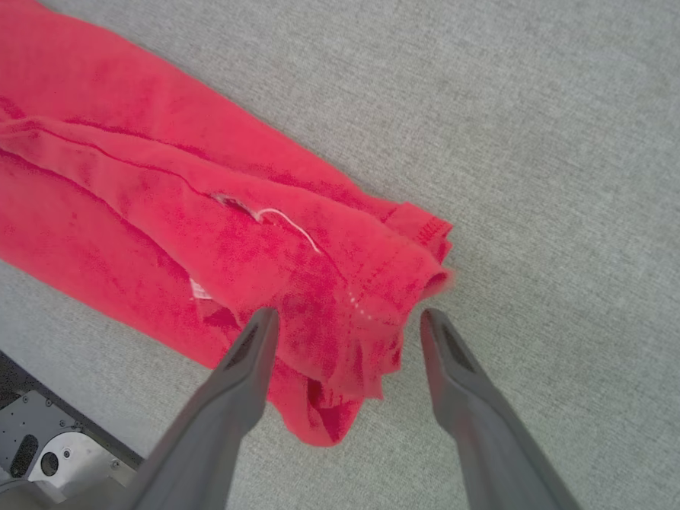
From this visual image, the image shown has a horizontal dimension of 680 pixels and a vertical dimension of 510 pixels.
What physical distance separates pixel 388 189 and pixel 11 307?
8.84 inches

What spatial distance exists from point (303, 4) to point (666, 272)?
0.19 m

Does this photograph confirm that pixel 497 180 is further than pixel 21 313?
No

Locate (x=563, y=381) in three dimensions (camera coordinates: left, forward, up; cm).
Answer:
(-9.0, 14.9, -5.1)

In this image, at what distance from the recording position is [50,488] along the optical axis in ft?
1.15

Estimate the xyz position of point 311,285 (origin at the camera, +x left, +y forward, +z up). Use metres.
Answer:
(0.010, 0.132, -0.011)

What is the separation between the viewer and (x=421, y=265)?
0.364 feet

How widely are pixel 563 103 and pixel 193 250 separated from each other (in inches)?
6.42

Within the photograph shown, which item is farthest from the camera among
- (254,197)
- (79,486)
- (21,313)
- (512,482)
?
(79,486)

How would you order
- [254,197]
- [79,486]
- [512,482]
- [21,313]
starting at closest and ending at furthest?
1. [512,482]
2. [254,197]
3. [21,313]
4. [79,486]

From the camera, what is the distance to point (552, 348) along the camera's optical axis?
0.491 feet

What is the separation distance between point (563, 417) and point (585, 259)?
6.4 centimetres

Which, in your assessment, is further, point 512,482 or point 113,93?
point 113,93

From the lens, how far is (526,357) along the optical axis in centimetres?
15.1

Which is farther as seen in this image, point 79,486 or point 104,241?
point 79,486

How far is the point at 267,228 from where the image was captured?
5.48 inches

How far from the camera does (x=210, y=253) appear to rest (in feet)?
0.47

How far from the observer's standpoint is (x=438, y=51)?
16.1 cm

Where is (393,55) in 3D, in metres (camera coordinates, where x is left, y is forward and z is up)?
(-0.023, 0.163, 0.087)

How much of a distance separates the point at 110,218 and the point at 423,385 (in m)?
0.16

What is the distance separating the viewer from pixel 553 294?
0.15 m

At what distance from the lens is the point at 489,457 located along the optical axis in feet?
0.22

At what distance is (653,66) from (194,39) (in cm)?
20.5
